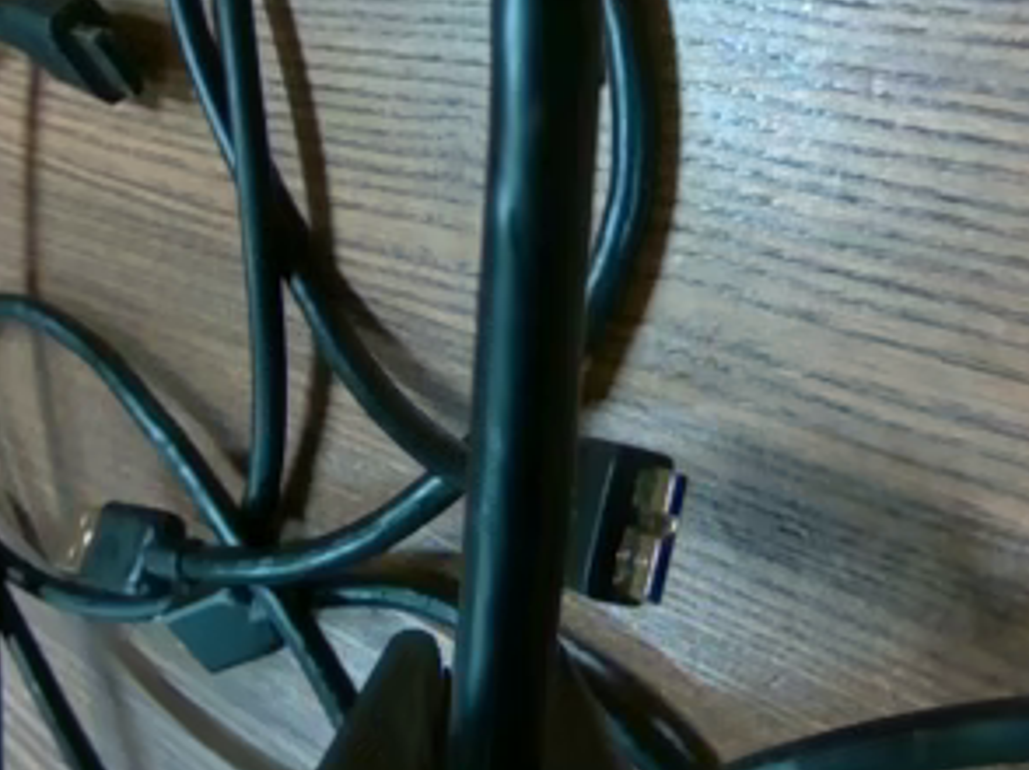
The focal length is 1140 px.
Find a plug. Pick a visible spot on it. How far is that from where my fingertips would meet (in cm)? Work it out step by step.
Where the fingertips would meet: pixel (479, 687), depth ~ 9.5 cm
Plug: pixel (628, 495), depth ~ 14.0 cm
Forward = object depth - fingertip depth = 14.0 - 9.5 = 4.5 cm
Right of the fingertips ~ 1.8 cm
Down from the fingertips ~ -0.7 cm
Total distance = sqrt(forward**2 + right**2 + down**2) = sqrt(4.5**2 + 1.8**2 + (-0.7)**2) = 4.9 cm
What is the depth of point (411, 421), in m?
0.166
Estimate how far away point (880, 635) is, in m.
0.126
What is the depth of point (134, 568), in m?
0.185
